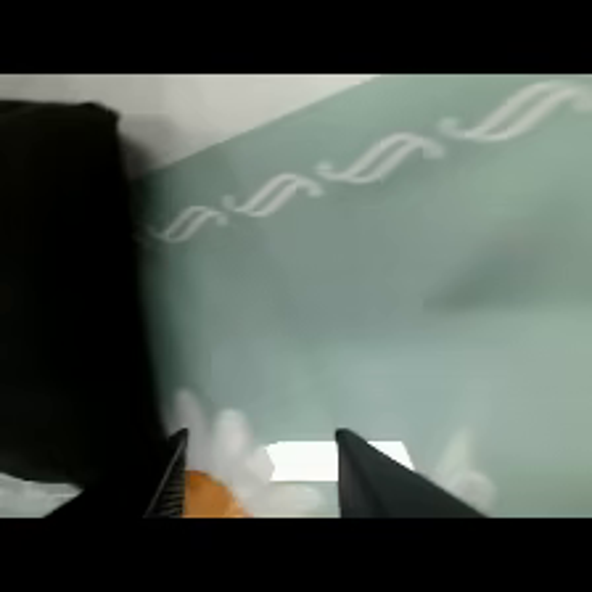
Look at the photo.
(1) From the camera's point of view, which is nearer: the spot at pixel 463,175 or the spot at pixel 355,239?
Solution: the spot at pixel 463,175
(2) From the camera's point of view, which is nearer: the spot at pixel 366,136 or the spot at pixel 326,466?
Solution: the spot at pixel 366,136
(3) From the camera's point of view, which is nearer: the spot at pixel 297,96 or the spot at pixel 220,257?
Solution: the spot at pixel 297,96
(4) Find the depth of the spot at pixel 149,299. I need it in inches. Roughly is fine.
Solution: 10 in
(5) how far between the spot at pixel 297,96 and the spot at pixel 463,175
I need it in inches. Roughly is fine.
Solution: 2 in
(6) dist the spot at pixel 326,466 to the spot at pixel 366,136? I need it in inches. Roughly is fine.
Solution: 5 in
